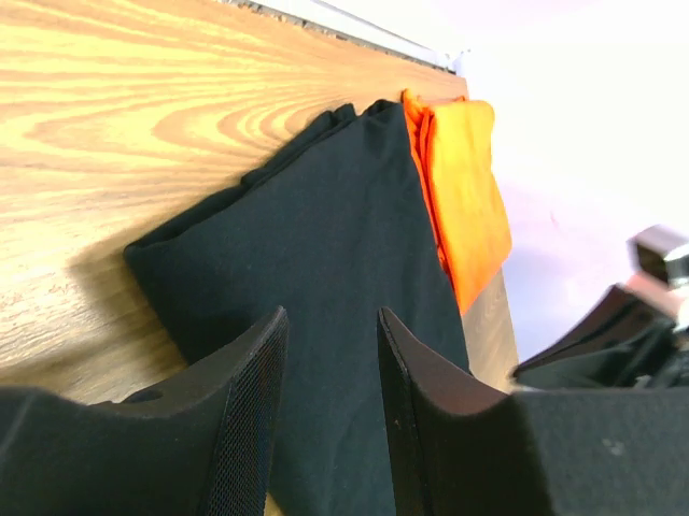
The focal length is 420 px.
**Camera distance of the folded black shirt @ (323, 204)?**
About 25.6 cm from the camera.

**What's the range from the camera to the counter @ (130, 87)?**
It's roughly 16.6 cm from the lens.

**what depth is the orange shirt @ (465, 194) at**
Close to 45.2 cm.

